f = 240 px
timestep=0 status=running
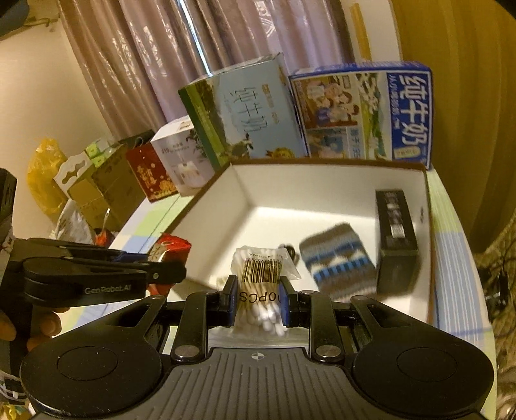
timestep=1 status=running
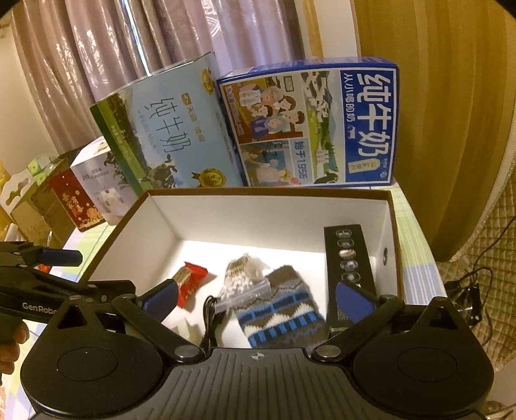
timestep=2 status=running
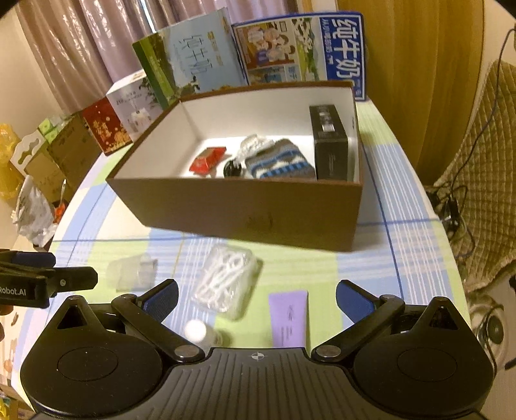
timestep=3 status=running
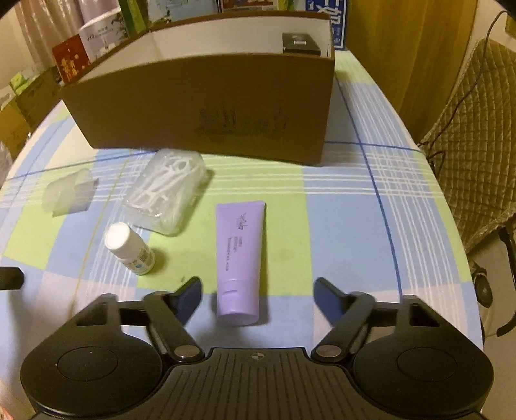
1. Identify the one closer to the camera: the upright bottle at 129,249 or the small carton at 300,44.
The upright bottle.
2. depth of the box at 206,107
8.1 in.
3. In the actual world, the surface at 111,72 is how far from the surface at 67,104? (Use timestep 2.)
23.2 in.
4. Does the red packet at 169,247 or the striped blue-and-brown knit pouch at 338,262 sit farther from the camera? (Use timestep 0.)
The striped blue-and-brown knit pouch.
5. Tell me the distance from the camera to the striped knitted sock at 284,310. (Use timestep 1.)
10.1 in.
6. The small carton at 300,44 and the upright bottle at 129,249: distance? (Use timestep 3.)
11.3 in.
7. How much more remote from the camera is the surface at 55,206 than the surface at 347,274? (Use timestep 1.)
26.1 in.
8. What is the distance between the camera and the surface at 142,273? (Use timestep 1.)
13.3 in.
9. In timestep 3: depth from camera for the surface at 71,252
8.2 in.
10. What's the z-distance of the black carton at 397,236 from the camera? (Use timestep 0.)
9.4 in.
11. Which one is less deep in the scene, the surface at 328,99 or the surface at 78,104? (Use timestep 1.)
The surface at 328,99.
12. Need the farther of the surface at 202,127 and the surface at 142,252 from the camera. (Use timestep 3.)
The surface at 202,127.
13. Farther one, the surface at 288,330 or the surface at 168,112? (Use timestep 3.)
The surface at 168,112.
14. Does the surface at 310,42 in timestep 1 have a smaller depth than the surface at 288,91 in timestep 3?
Nope.
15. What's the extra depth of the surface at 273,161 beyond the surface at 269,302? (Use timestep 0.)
10.6 in.
